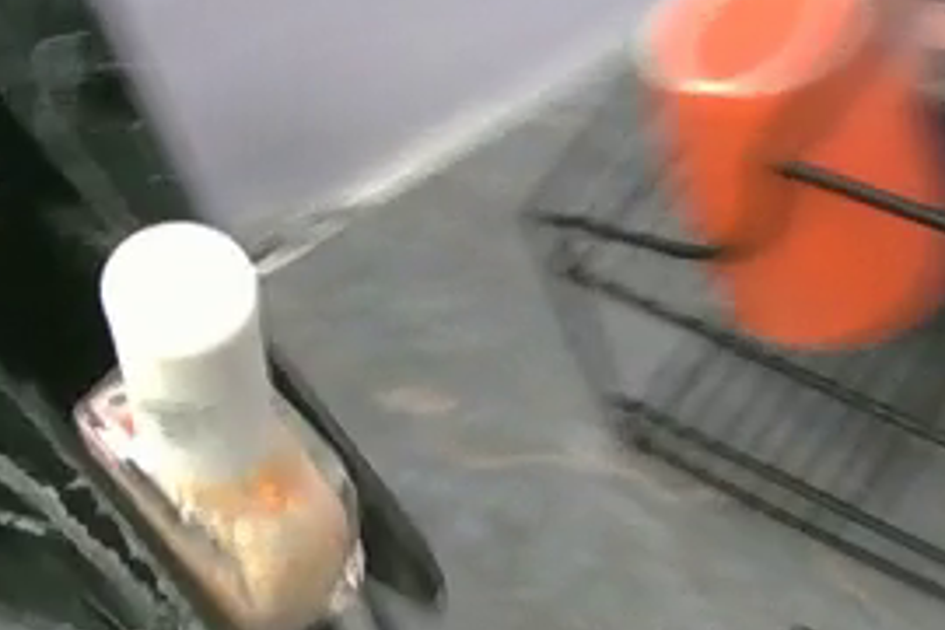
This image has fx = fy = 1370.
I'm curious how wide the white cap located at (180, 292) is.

around 1.5 centimetres

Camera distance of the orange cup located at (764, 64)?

around 38.7 centimetres

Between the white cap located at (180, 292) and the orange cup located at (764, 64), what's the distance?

around 28.3 centimetres

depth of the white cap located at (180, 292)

around 14.4 centimetres

